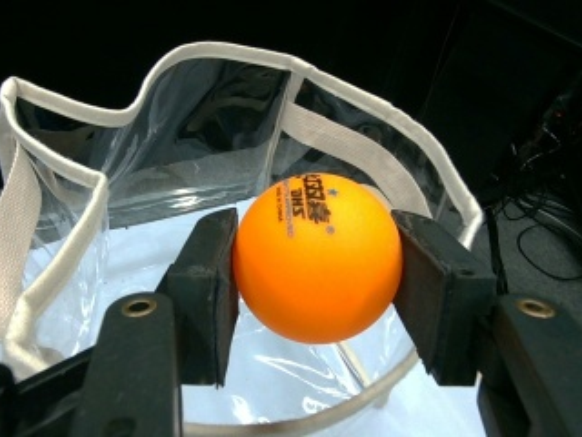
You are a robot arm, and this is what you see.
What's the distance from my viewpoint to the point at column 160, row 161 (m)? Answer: 0.325 m
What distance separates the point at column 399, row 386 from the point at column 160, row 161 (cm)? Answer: 28.0 cm
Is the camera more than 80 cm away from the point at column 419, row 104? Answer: yes
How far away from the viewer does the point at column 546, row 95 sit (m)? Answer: 1.485 m
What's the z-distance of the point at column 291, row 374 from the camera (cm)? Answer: 33.4 cm
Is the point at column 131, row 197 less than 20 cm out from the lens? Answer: no
